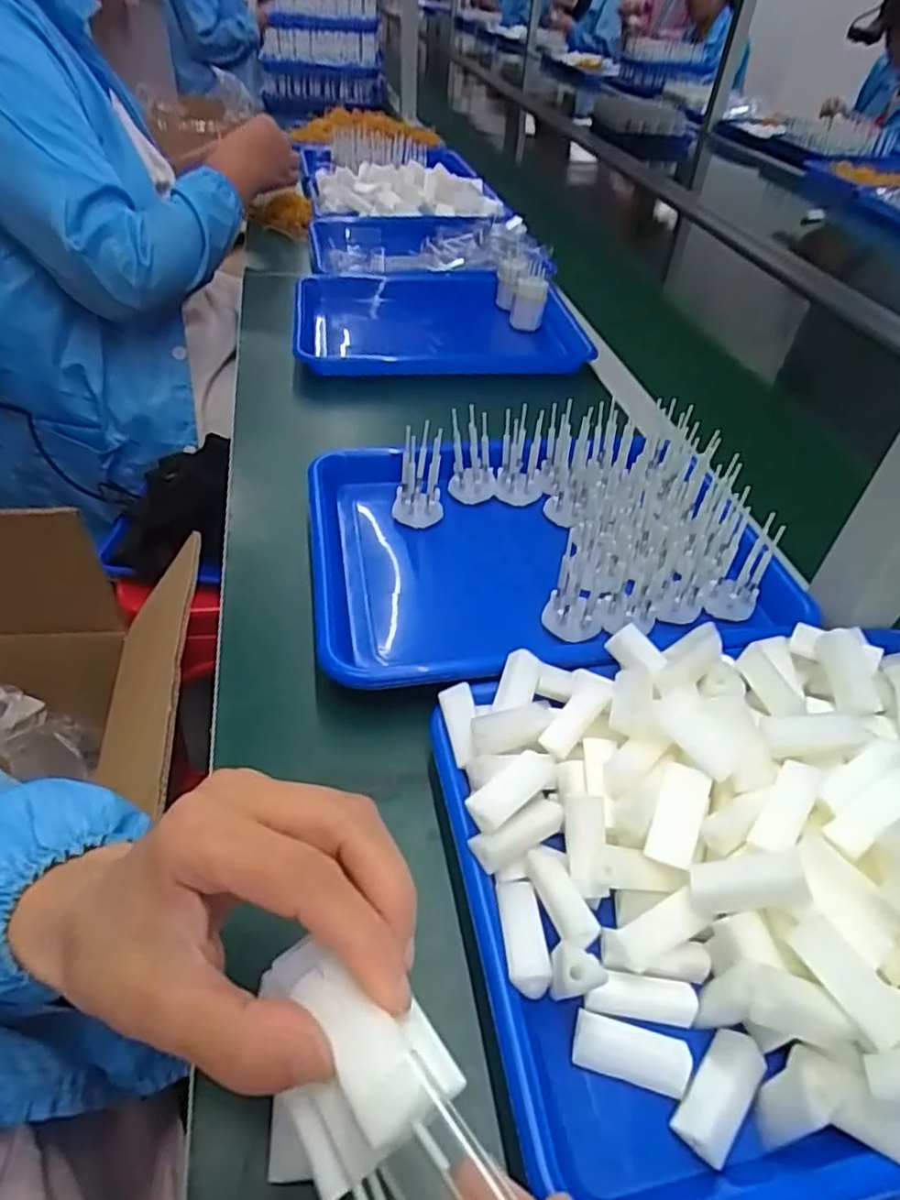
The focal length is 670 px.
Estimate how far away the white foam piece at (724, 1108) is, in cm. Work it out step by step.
Endpoints: (747, 1035), (694, 1152)
Physical size ~ 5.1 cm
Apparent size = sqrt((747 - 694)**2 + (1152 - 1035)**2) = 128 px
Distance = focal length * physical size / apparent size = 670 * 5.1 / 128 = 26.7 cm
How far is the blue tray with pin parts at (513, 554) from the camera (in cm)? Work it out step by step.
Endpoints: (315, 648), (814, 603)
Physical size ~ 35.9 cm
Apparent size = sqrt((814 - 315)**2 + (648 - 603)**2) = 501 px
Distance = focal length * physical size / apparent size = 670 * 35.9 / 501 = 48.0 cm
